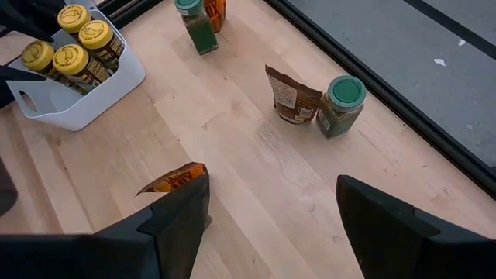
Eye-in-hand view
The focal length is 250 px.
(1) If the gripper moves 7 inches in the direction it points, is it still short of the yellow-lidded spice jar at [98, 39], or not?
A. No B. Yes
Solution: B
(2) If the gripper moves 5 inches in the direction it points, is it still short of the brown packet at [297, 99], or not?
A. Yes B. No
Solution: A
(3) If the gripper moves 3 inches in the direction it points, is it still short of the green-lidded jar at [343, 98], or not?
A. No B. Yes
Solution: B
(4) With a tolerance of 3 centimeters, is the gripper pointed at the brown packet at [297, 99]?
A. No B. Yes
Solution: A
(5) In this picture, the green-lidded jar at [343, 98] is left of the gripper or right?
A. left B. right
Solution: B
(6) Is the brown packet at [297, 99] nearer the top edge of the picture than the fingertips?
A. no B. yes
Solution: B
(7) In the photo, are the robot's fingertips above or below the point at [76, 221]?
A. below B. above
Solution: B
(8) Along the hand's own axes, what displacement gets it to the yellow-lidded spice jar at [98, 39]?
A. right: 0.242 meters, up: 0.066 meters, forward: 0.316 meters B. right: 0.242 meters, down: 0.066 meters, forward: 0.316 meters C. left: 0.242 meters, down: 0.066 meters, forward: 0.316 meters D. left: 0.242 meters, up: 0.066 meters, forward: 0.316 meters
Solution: D
